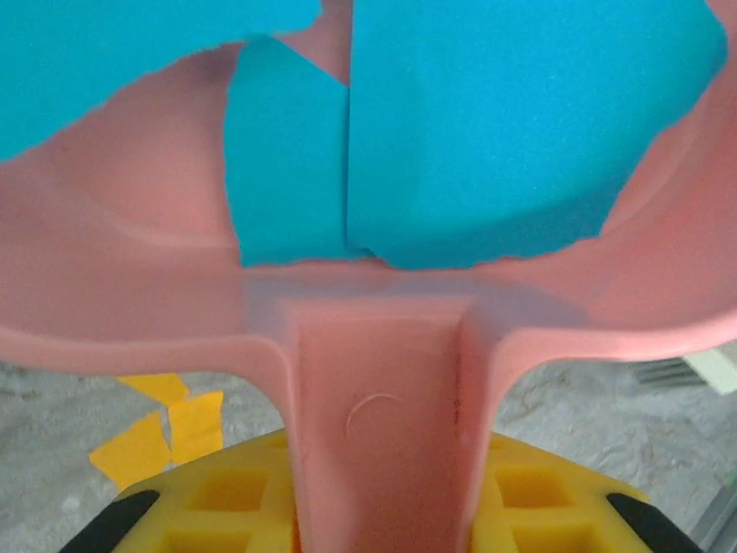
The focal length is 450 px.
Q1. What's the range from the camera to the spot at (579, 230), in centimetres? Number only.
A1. 7.9

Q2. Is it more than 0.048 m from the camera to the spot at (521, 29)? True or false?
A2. true

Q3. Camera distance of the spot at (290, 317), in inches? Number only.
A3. 2.4

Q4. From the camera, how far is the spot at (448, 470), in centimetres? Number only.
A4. 6.4

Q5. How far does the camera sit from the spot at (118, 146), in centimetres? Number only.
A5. 7.5

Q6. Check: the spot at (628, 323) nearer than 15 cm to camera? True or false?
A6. true

